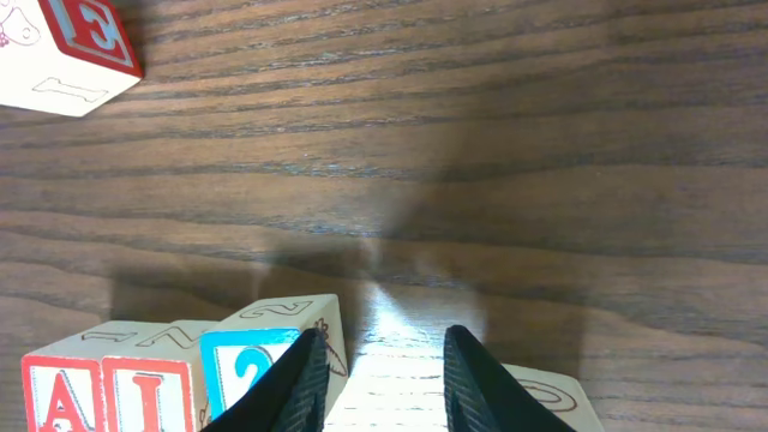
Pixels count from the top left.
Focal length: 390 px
**Before grasping the pale block near (x=153, y=371), what lateral and vertical alignment move is needed?**
Go 6.3 centimetres to the left and 1.3 centimetres down.

**How far ahead of your fingertips is the pale block near (x=153, y=371), counting only the way the gripper faces?**
Close to 0.7 centimetres.

